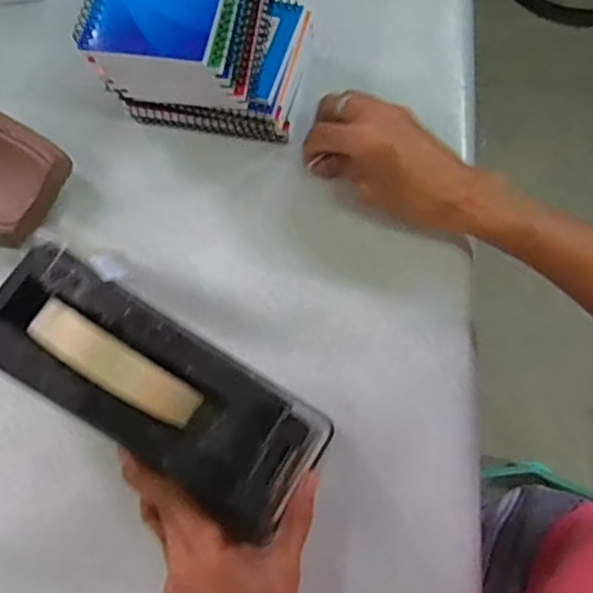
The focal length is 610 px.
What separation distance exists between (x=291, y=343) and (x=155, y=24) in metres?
0.221

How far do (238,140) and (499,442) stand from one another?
98.0cm

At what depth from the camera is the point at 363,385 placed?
1.341 feet

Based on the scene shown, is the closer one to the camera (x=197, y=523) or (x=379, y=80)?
(x=197, y=523)

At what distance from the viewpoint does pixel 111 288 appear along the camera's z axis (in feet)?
1.167

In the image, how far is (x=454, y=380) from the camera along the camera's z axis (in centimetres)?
40.6

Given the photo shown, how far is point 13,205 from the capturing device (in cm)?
44.2

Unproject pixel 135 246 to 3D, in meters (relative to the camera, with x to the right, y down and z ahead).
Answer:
(-0.116, -0.037, 0.450)

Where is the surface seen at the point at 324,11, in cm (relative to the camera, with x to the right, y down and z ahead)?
(2.4, -24.0, 50.2)

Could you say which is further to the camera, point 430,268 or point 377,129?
point 430,268

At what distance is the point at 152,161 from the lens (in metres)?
0.474

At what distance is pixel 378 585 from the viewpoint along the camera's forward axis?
1.253ft

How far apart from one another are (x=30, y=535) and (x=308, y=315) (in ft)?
0.740

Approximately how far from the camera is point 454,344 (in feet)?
1.348

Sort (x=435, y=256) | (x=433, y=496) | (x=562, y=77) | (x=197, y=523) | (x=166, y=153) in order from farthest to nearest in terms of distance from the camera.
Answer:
(x=562, y=77)
(x=166, y=153)
(x=435, y=256)
(x=433, y=496)
(x=197, y=523)

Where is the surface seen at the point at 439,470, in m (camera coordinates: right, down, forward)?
(0.091, 0.110, 0.392)

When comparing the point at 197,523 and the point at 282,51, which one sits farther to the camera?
the point at 282,51

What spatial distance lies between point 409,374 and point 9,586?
284 mm

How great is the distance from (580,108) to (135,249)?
1283 mm

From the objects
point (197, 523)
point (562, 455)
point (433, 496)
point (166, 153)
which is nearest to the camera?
point (197, 523)

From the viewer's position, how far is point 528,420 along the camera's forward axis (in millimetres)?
1224

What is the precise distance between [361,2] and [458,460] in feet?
1.219

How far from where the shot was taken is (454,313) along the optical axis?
0.415 metres
